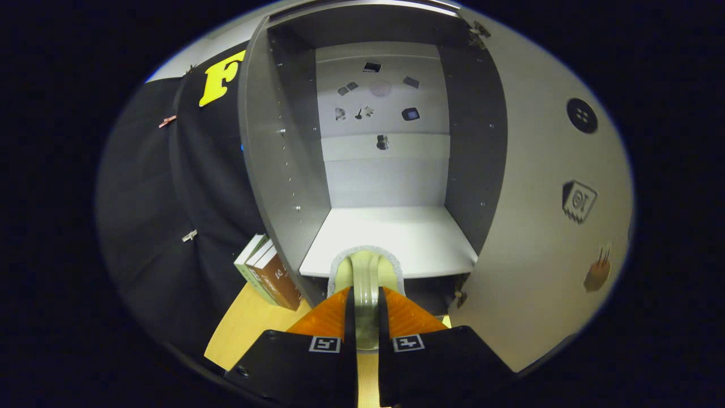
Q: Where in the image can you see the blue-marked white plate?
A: no blue-marked white plate in this image
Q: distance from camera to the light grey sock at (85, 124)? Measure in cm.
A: not in this picture
